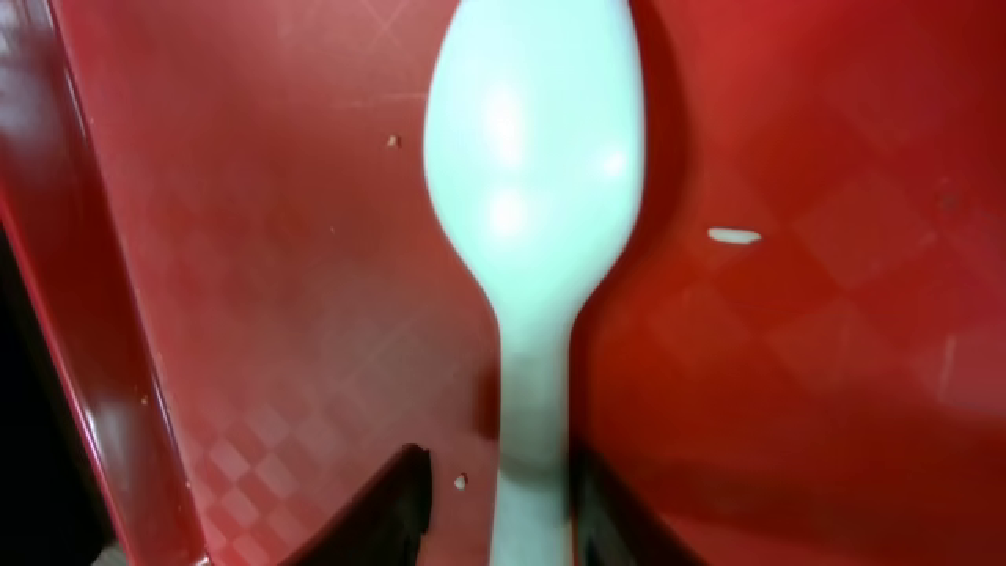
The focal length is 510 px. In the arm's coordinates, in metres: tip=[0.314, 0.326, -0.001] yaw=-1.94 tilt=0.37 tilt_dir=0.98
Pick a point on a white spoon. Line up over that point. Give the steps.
White spoon: at (536, 143)
Where the gripper would land: (496, 469)
Offset right in the picture ≈ 0.007 m
Offset up in the picture ≈ 0.060 m
Picture right, in the arm's axes = (cos(yaw), sin(yaw)) = (cos(-1.94), sin(-1.94)) = (-0.361, -0.933)
Picture up, in the arm's axes = (-sin(yaw), cos(yaw)) = (0.933, -0.361)
Move = offset right × picture right + offset up × picture up = 0.007 × (-0.361, -0.933) + 0.060 × (0.933, -0.361) = (0.053, -0.028) m
Target = tip + move = (0.314, 0.326) + (0.053, -0.028) = (0.367, 0.298) m
Length of the move = √(0.053² + (-0.028)²) = 0.060 m
Lined up already (within 0.02 m)? 0.060 ≥ 0.02, so no
